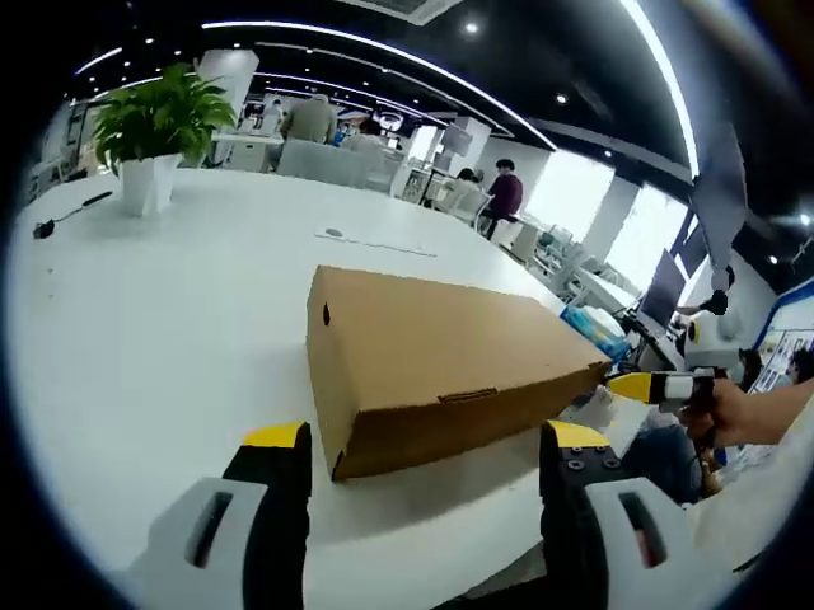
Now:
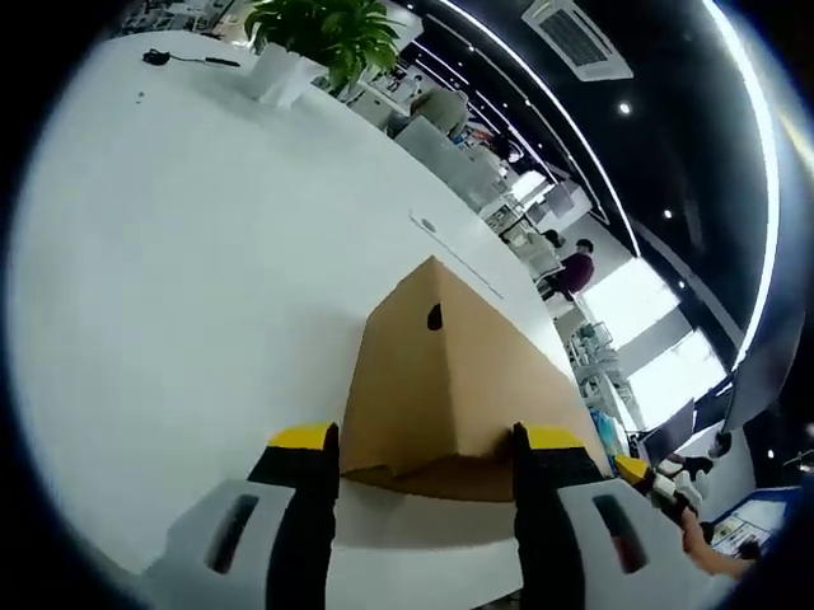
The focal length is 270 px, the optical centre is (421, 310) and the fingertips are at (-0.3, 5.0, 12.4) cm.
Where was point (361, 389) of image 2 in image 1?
[318, 392]
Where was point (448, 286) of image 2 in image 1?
[336, 282]
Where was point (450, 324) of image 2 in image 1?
[340, 314]
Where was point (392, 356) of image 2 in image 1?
[327, 358]
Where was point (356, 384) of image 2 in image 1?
[315, 390]
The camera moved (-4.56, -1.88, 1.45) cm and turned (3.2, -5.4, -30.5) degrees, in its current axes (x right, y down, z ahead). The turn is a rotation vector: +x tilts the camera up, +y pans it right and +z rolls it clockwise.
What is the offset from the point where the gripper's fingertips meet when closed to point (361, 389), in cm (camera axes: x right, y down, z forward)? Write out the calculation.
In image 1: (318, 392)
Lens distortion: too large to triangulate
Depth by eye ≈ 17.6 cm
Right of the camera ≈ -4.1 cm
Down from the camera ≈ 5.4 cm
Offset = (right, down, depth) − fingertips = (-4.1, 5.4, 17.6) − (-0.3, 5.0, 12.4) = (-3.8, 0.4, 5.2) cm
Would the fingertips close on that exact spot? no
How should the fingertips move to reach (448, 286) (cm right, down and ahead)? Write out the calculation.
In image 1: (336, 282)
Lens distortion: small
Without the rotation = (336, 282) rotated by (-3.2, 5.4, 30.5) degrees = (384, 265)
Shift in x = 384 − 448 = -64 px
Pixels from centre = 384 − 421 = -37 px
Depth = (focal length × move right − pixels from centre × move ahead) / shift = (270 × (-4.56) − (-37) × 1.45) / (-64) = (-1231.2 − (-53.65)) / (-64) = -1177.55 / (-64) = 18.4 cm
Right of the camera = (x − centre x) × depth / focal length = (448 − 421) × 18.4 / 270 = 1.8 cm
Down from the camera = (y − centre y) × depth / focal length = (286 − 310) × 18.4 / 270 = -1.6 cm
Offset = (right, down, depth) − fingertips = (1.8, -1.6, 18.4) − (-0.3, 5.0, 12.4) = (2.1, -6.6, 6.0) cm
Would the fingertips close on that exact spot? no
